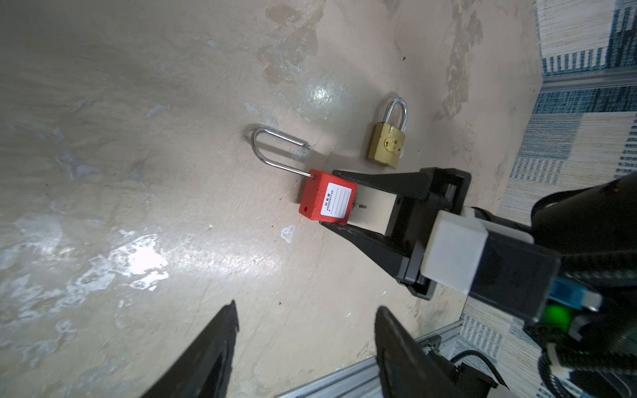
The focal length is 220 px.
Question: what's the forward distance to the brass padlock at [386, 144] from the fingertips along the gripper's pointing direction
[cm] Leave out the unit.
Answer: 18

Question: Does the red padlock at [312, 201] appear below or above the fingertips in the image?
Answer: above

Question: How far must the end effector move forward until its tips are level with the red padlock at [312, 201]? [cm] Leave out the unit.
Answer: 10

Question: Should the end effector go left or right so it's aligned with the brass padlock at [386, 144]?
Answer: right

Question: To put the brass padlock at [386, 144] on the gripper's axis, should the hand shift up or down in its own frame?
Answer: up

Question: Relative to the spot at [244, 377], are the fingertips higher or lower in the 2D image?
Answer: higher

